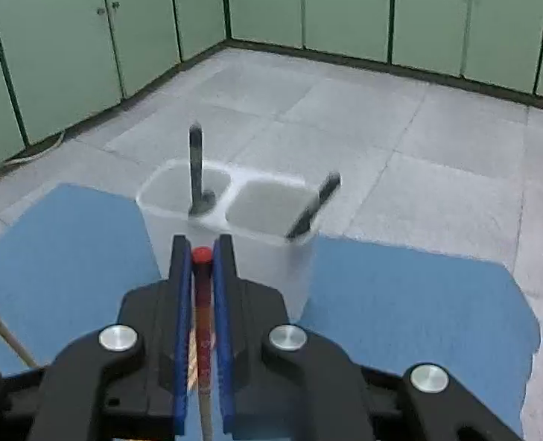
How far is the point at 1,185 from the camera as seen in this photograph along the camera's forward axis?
1398 millimetres

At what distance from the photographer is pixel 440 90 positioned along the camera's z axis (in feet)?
6.256

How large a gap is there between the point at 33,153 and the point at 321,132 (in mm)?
1091

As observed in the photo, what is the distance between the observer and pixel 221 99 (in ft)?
6.170

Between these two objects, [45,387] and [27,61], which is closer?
[45,387]

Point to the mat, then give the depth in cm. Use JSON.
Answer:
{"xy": [408, 308], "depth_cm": 42.5}

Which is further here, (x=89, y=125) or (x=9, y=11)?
(x=89, y=125)

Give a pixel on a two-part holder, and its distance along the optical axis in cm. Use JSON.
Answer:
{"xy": [295, 247], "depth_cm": 33.4}

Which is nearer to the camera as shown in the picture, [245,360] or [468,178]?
[245,360]

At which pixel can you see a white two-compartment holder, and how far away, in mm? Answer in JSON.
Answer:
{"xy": [259, 239], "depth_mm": 330}

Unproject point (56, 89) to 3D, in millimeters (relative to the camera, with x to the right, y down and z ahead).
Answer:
(-787, -466, 1493)

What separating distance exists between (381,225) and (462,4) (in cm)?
112.1

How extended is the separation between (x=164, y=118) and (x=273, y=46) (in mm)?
856

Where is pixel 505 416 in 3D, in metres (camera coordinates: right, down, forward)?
(0.201, 0.172, 0.326)

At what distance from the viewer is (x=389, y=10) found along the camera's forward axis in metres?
1.859

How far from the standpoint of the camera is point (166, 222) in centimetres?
35.5

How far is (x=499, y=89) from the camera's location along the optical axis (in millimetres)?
1822

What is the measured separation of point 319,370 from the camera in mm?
76

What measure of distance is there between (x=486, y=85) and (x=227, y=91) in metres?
1.186

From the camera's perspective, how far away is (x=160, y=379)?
0.076 metres
